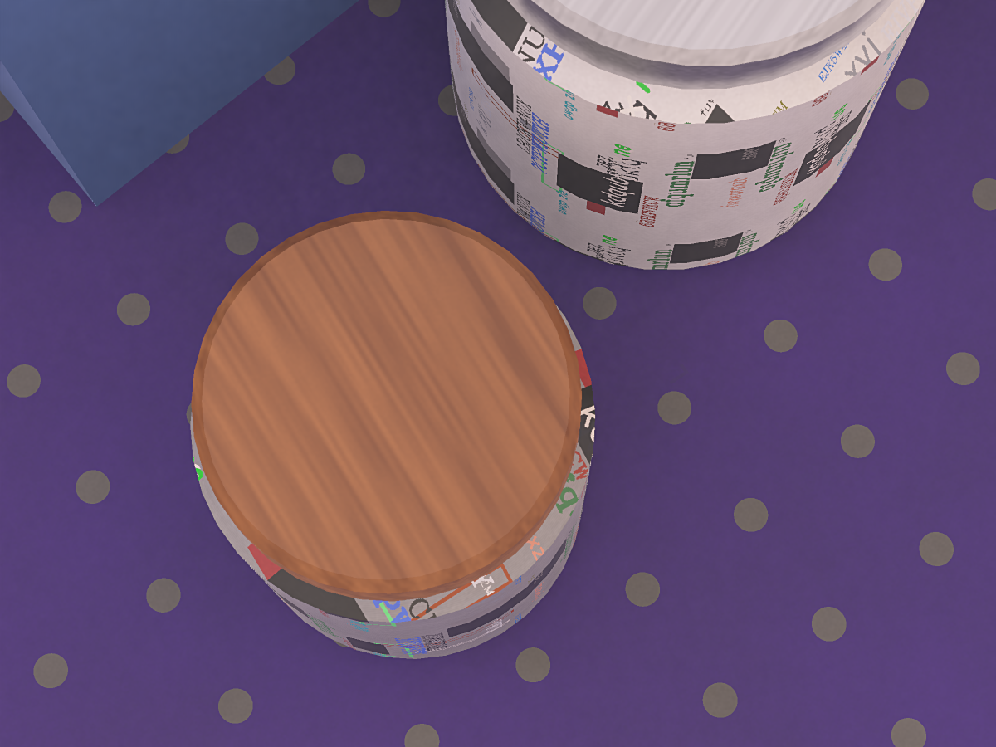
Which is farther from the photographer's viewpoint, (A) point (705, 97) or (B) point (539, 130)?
(B) point (539, 130)

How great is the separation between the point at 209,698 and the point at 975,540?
159 millimetres

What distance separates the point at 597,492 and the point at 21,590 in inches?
4.69

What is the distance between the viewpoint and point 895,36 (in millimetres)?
370

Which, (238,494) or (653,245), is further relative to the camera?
(653,245)

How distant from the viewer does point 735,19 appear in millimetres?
350

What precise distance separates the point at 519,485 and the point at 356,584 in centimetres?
3.0

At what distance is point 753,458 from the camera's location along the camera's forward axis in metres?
0.457

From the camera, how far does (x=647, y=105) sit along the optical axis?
36.6cm

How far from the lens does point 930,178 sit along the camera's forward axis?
0.469 meters

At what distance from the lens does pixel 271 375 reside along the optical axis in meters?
0.361

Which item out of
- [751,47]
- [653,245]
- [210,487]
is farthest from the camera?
[653,245]

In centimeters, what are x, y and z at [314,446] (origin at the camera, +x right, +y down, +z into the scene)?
(-3.0, 1.2, 35.8)

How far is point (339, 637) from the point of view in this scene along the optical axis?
0.427 metres

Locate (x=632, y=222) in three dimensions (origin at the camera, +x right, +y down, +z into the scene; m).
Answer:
(0.026, -0.029, 0.428)

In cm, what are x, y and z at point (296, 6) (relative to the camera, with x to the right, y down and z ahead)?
(-4.1, -7.6, 45.7)

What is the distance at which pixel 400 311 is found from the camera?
1.191 feet

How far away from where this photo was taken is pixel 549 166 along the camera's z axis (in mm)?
414

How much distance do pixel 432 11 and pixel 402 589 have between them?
0.548 ft

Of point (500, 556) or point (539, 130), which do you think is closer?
point (500, 556)

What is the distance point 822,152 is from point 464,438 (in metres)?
0.098

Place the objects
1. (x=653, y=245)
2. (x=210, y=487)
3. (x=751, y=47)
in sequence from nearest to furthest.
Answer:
(x=751, y=47) < (x=210, y=487) < (x=653, y=245)

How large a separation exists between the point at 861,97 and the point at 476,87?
0.072 m
